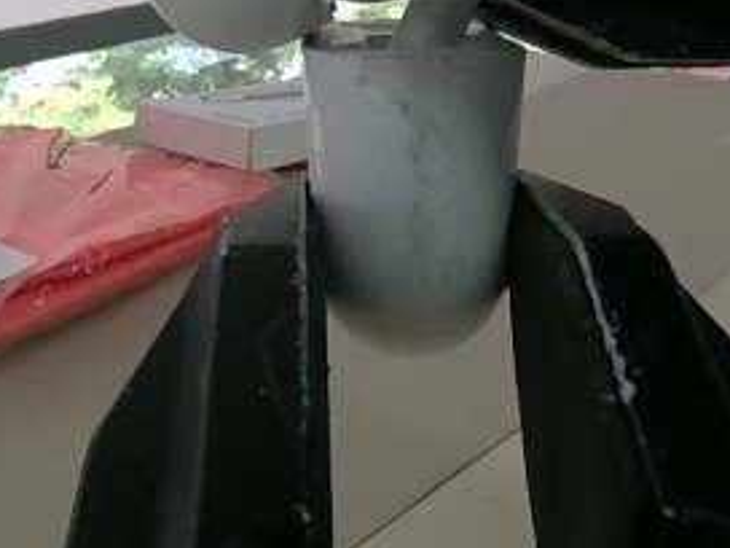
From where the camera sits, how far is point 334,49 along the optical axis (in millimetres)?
85

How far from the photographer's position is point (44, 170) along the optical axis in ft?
1.591

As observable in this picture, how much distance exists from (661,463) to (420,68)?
0.035 meters

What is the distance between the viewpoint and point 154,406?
0.229 feet

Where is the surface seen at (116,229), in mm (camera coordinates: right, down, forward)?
(-100, -18, 426)

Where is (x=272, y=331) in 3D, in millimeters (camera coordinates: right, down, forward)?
(-6, 4, 72)

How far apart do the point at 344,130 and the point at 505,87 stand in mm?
14

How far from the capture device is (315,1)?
0.085 m

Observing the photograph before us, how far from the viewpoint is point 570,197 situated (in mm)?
88

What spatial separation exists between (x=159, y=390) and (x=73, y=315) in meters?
0.339

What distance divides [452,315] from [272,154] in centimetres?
45.2

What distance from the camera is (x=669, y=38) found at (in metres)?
0.075

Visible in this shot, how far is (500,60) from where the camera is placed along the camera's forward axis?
0.271ft

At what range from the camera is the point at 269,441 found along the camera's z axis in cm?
6.5

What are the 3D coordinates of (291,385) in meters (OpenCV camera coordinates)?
(-0.005, 0.007, 0.068)

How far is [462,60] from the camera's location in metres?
0.081

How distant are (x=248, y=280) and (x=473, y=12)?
0.026m

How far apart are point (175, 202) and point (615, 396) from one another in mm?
403
